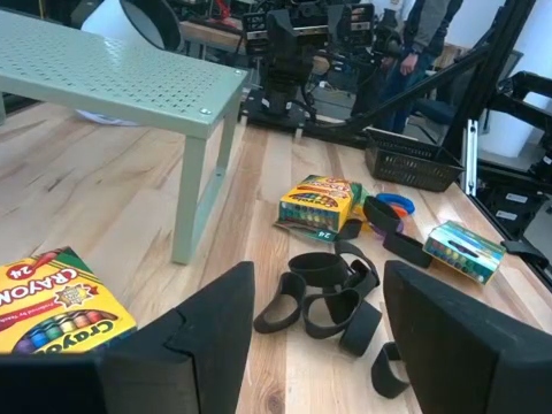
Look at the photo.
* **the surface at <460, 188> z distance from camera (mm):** 672
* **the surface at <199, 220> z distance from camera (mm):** 395
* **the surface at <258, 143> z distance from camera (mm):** 642
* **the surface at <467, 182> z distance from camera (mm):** 667
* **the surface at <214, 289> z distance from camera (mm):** 84
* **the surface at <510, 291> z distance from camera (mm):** 410
